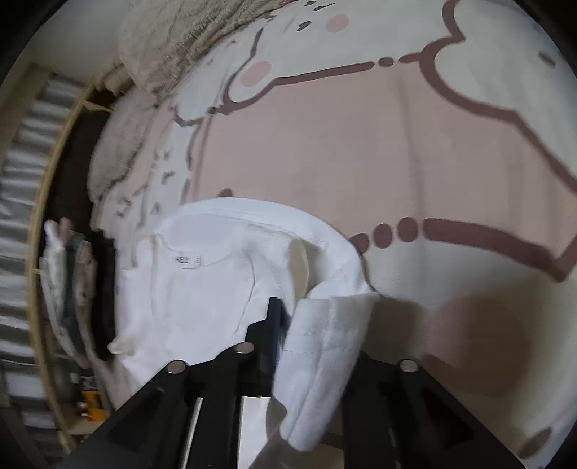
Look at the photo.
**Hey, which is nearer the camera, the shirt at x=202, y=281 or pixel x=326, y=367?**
pixel x=326, y=367

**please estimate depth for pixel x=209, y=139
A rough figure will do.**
202 mm

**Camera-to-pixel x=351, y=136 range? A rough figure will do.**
111 mm

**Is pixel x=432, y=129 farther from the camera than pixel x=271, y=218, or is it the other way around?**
pixel x=271, y=218

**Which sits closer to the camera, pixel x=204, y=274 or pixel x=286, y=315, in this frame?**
pixel x=286, y=315

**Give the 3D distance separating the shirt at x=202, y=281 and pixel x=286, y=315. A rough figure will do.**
87 mm

